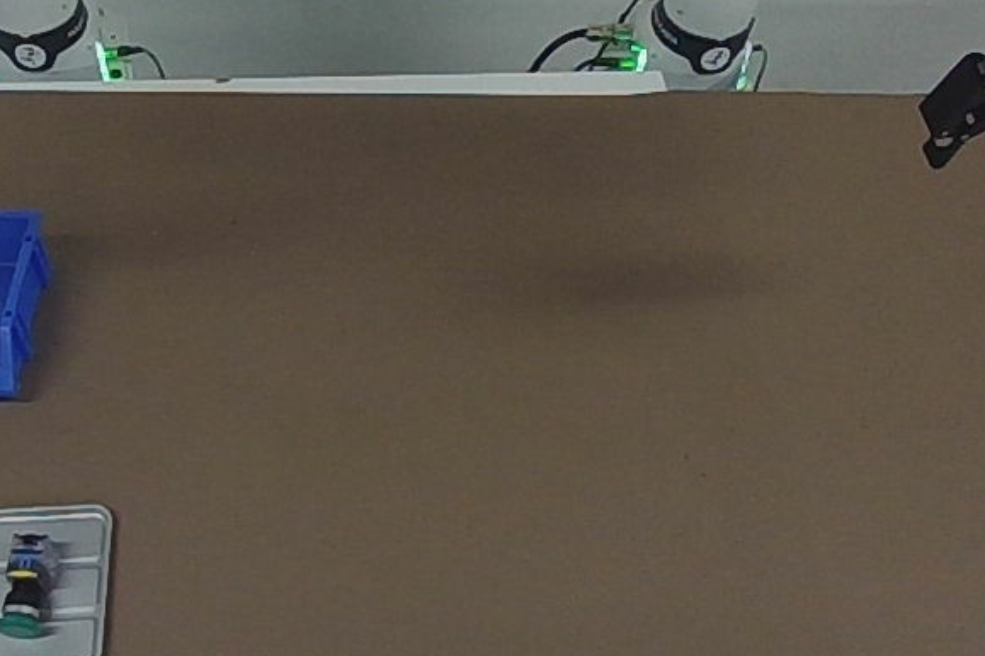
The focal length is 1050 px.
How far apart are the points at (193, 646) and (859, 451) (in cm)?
62.9
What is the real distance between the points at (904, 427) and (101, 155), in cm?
87.6
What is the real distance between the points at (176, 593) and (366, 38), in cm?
134.1
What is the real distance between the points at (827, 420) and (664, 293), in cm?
19.8
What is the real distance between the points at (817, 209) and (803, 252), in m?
0.067
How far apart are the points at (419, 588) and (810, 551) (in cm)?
34.6
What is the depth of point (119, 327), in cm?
104.3
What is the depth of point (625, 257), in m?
1.107
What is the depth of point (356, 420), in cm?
98.8
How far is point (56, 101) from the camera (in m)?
1.226
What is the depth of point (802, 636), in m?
0.874
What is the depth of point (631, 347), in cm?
104.1
